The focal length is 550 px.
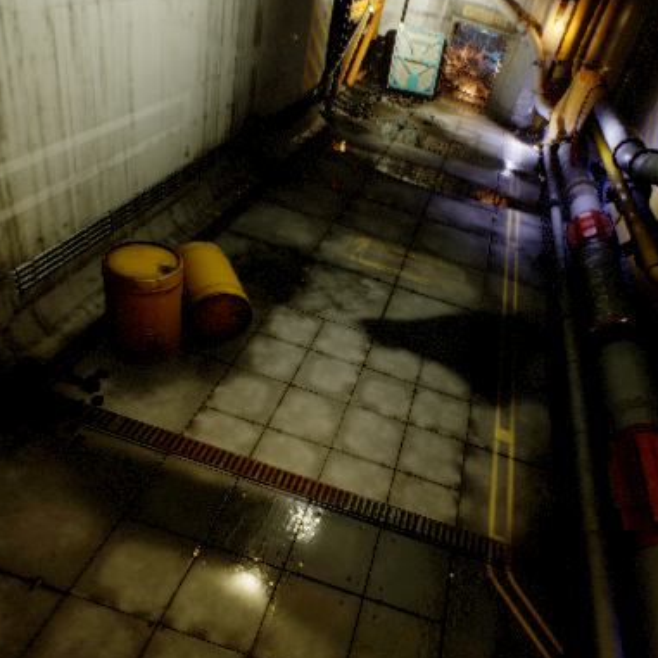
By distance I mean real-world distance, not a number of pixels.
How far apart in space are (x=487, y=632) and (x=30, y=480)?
4.31 metres

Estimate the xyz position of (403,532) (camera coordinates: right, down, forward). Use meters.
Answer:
(0.75, 2.03, 5.40)

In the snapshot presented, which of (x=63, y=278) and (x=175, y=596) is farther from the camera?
(x=63, y=278)

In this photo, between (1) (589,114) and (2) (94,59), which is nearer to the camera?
(2) (94,59)

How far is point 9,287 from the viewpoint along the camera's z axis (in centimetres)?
585

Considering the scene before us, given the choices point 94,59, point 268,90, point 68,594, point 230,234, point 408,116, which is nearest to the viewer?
point 68,594

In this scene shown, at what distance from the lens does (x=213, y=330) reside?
277 inches

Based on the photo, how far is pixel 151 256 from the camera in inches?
249

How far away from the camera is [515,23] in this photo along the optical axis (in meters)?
17.3

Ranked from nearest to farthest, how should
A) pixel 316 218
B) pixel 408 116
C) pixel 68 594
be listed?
pixel 68 594
pixel 316 218
pixel 408 116

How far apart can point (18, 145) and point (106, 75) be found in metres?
1.46

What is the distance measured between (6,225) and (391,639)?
17.3 feet

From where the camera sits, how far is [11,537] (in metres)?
4.82

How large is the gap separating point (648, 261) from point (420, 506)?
498cm

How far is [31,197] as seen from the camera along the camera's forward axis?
6.00 m

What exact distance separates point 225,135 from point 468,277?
4.96 meters

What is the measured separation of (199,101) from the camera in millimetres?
8678

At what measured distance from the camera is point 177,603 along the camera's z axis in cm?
458

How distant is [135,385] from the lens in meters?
6.38

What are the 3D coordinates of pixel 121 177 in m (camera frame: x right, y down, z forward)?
(-2.59, -1.92, 7.39)

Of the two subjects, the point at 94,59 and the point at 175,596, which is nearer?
the point at 175,596

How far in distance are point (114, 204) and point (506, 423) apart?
5.77 metres

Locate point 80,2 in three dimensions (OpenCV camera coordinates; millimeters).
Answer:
(-2398, -3189, 5756)
